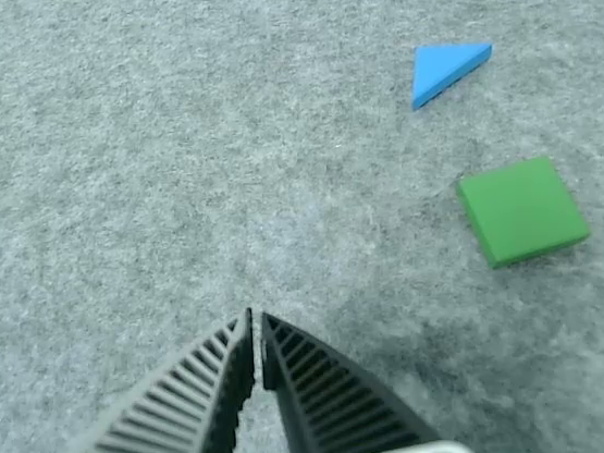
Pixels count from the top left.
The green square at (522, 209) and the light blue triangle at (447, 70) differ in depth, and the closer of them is the green square.
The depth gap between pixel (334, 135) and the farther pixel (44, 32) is 9.0 cm.
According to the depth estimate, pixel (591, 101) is 21.6 cm from the camera.
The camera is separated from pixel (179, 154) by 24.3 cm.
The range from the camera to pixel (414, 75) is 24.2 cm.
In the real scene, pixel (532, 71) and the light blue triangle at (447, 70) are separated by 4.1 cm, point to point.
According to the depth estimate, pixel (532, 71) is 23.1 cm from the camera.
